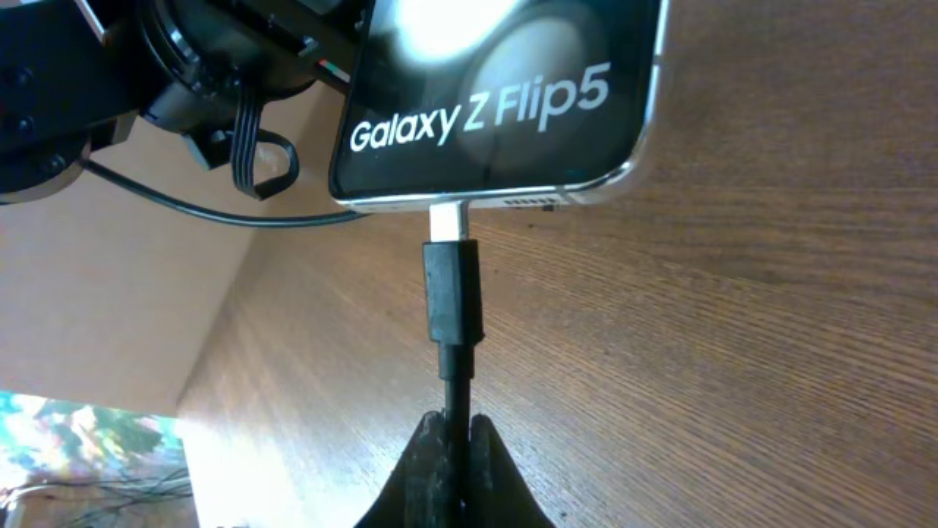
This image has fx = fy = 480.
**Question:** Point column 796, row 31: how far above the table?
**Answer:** 0.0 cm

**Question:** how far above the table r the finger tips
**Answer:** 12.0 cm

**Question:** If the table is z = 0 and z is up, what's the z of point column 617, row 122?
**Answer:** 14.2 cm

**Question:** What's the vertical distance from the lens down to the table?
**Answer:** 19.0 cm

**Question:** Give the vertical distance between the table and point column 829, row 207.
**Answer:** 0.0 cm

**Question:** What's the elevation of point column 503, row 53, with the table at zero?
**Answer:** 14.8 cm

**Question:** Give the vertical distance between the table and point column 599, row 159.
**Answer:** 14.2 cm

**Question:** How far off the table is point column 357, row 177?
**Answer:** 15.1 cm

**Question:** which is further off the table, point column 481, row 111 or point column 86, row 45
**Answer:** point column 86, row 45

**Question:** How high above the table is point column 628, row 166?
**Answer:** 14.1 cm

